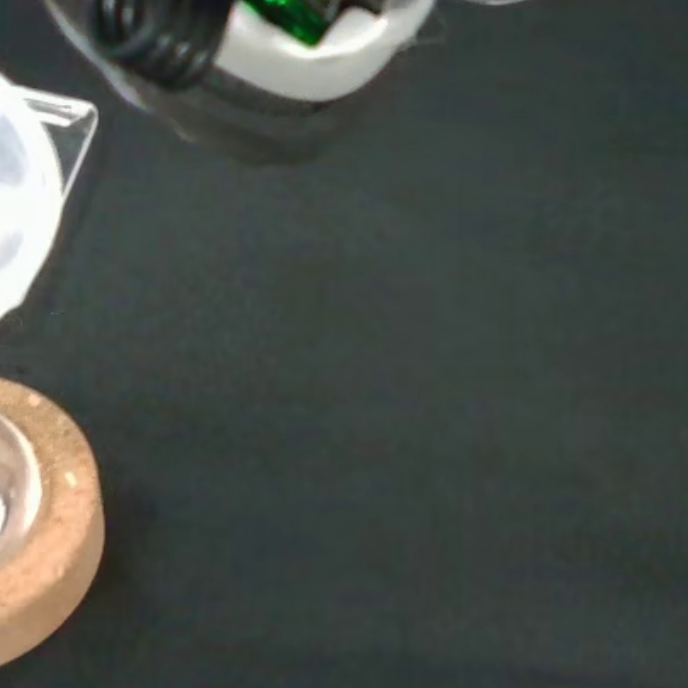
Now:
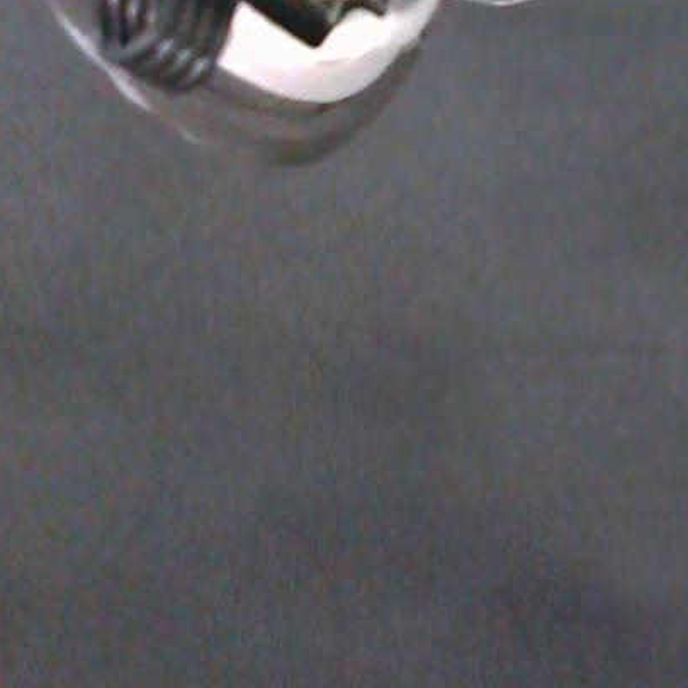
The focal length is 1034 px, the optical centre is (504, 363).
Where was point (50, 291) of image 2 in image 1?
[226, 398]
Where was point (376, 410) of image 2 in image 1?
[429, 496]
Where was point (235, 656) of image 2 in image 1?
[348, 633]
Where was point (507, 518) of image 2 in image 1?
[505, 569]
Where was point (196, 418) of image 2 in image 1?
[320, 489]
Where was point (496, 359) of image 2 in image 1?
[501, 473]
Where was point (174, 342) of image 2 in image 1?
[306, 440]
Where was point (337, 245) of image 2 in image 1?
[405, 390]
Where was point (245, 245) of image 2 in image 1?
[348, 383]
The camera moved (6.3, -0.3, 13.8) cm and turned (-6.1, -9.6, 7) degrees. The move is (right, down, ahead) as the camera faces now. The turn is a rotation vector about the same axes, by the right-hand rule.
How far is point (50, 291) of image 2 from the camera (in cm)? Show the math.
Match in image 1: (226, 398)
Lens distortion: small
Without the rotation = (226, 398) rotated by (6.1, 9.6, -7) degrees = (404, 311)
Shift in x = 404 - 50 = 354 px
Pixels from centre = 404 - 504 = -100 px
Depth = (focal length * move right - pixels from centre * move ahead) / shift = (1034 * 6.3 - (-100) * 13.8) / 354 = (6514.2 - (-1380)) / 354 = 7894.2 / 354 = 22.3 cm
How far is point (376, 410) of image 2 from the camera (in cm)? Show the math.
Match in image 1: (429, 496)
Lens distortion: small
Without the rotation = (429, 496) rotated by (6.1, 9.6, -7) degrees = (612, 383)
Shift in x = 612 - 376 = 236 px
Pixels from centre = 612 - 504 = 108 px
Depth = (focal length * move right - pixels from centre * move ahead) / shift = (1034 * 6.3 - 108 * 13.8) / 236 = (6514.2 - 1490.4) / 236 = 5023.8 / 236 = 21.3 cm
